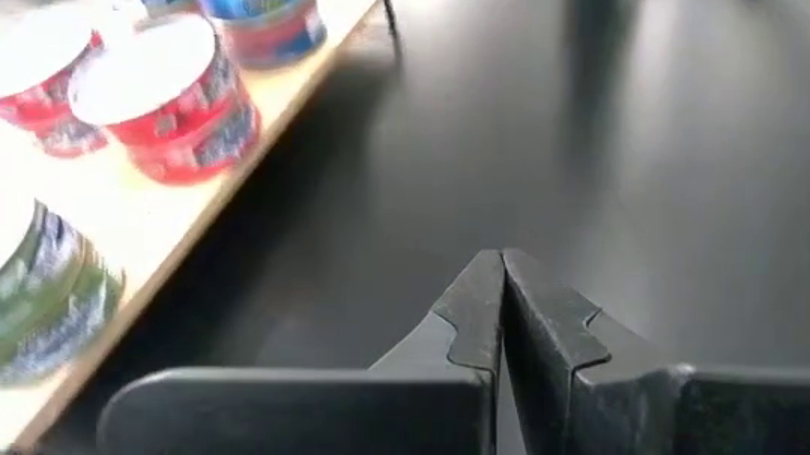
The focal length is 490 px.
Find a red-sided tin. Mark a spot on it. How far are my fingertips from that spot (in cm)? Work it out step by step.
Where the fingertips would meet: pixel (505, 275), depth ≈ 11.0 cm
Red-sided tin: pixel (181, 162), depth ≈ 29.0 cm
Ahead = object depth − fingertip depth = 29.0 − 11.0 = 18.0 cm
Right of the fingertips ≈ -17.7 cm
Down from the fingertips ≈ -3.5 cm
Total distance = √(ahead² + right² + down²) = √(18.0² + (-17.7)² + (-3.5)²) = 25.5 cm
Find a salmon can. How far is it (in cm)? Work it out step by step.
Pixel: (151, 92)
Opposite edges: (89, 123), (222, 53)
Apparent size = √((222 − 89)² + (123 − 53)²) = 150 px
True size ≈ 7.8 cm
Depth = focal length × true size ÷ apparent size = 490 × 7.8 ÷ 150 = 25.5 cm
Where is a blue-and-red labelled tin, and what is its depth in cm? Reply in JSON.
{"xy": [268, 44], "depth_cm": 34.8}
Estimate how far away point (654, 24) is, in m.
0.407
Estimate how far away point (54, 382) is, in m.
0.228
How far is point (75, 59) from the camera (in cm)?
30.3
